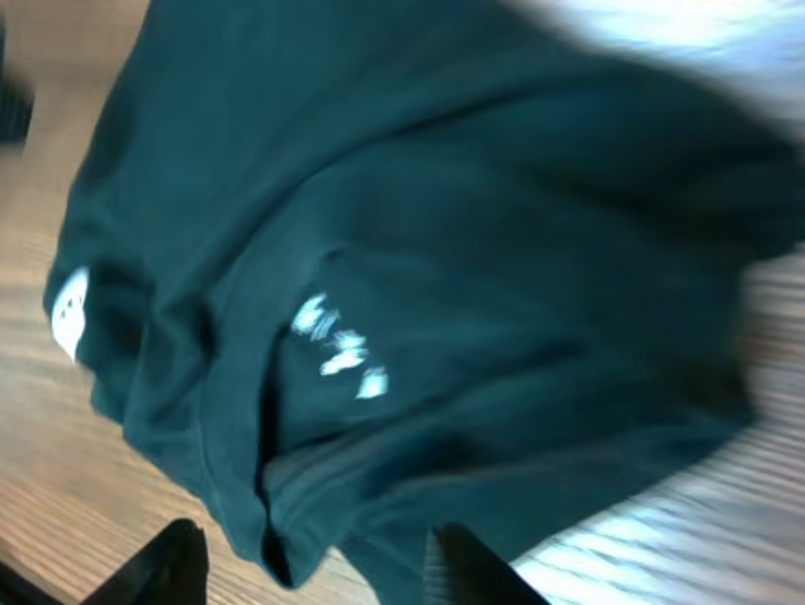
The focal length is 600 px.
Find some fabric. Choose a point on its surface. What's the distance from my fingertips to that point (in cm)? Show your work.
Where the fingertips would meet: pixel (312, 552), depth ~ 9.5 cm
Fabric: pixel (423, 221), depth ~ 14.2 cm
Ahead = object depth - fingertip depth = 14.2 - 9.5 = 4.7 cm
Right of the fingertips ~ 2.6 cm
Down from the fingertips ~ -6.1 cm
Distance = sqrt(ahead**2 + right**2 + down**2) = sqrt(4.7**2 + 2.6**2 + (-6.1)**2) = 8.1 cm
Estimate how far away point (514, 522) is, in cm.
16.0
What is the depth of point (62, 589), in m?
0.350
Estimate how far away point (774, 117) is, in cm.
12.7
